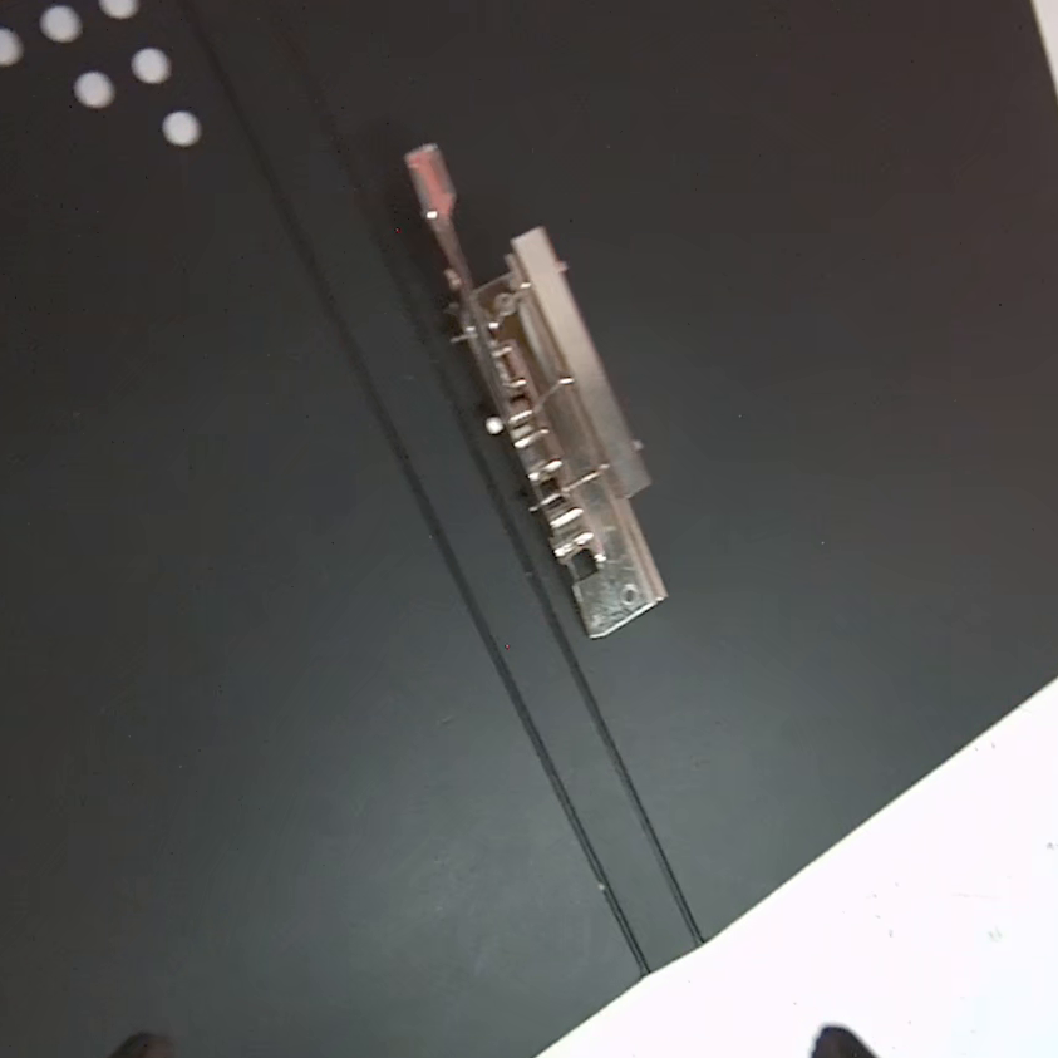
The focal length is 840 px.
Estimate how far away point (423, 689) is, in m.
0.243
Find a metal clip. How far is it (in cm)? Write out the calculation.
Position in the image: (557, 418)
Edge pixels: (490, 400), (597, 354)
Size in pixels = sqrt((597 - 490)^2 + (400 - 354)^2) = 116 px
Actual size: about 3.2 cm
Distance from the camera = focal length * actual size / size in pixels = 840 * 3.2 / 116 = 23.2 cm
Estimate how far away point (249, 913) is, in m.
0.236
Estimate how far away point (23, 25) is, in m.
0.200
